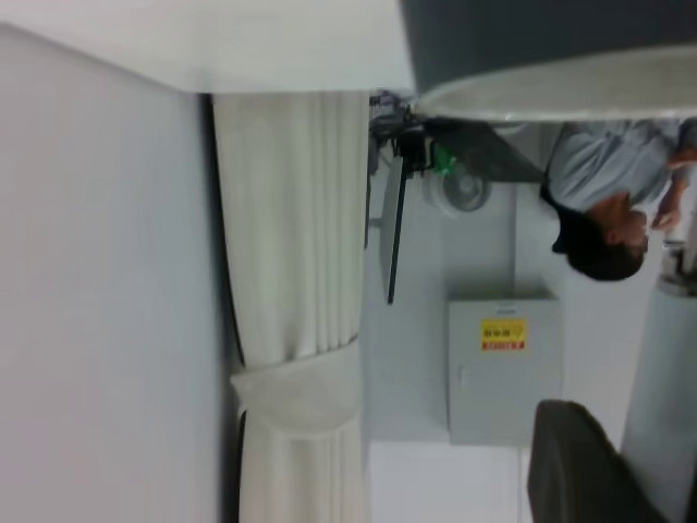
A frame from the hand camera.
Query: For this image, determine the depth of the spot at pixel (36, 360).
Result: about 44 cm
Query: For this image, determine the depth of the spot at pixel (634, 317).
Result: about 301 cm
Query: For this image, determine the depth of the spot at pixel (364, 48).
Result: about 49 cm
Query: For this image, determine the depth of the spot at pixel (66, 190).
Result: about 47 cm
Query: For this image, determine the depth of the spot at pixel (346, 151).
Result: about 79 cm
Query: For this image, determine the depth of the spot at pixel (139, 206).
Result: about 59 cm
